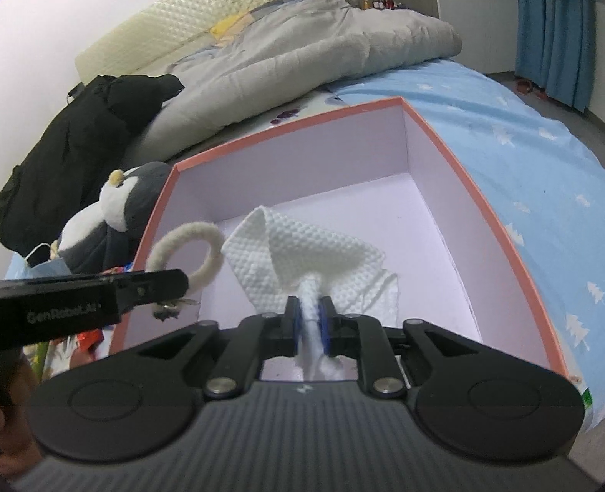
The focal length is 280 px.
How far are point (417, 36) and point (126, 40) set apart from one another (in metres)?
1.74

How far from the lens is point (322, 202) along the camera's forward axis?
0.39 metres

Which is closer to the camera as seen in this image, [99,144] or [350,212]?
[350,212]

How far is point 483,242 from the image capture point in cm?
18.6

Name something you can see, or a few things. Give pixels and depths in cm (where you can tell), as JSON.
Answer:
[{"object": "grey duvet", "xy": [301, 51], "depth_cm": 51.9}, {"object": "bunched white waffle cloth", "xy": [301, 251], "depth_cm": 15.1}, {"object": "ring", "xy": [190, 227]}, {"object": "black coat", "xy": [71, 132], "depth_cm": 46.1}]

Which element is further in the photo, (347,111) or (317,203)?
(317,203)

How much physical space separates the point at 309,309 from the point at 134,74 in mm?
2008

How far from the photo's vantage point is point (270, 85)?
1.737 ft

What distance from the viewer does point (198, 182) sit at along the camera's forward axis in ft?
1.19

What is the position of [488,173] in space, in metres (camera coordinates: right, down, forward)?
(0.262, -0.100, 0.330)

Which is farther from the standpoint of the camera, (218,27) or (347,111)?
(218,27)

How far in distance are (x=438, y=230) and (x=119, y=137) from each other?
0.59 meters

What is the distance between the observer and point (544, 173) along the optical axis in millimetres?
299

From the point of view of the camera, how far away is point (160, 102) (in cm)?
51.9

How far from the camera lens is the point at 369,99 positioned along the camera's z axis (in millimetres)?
538

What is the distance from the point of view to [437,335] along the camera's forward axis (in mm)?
81

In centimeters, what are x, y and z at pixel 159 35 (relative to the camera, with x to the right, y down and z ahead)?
(-90.5, -129.5, 124.6)

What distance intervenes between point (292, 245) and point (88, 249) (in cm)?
40.9
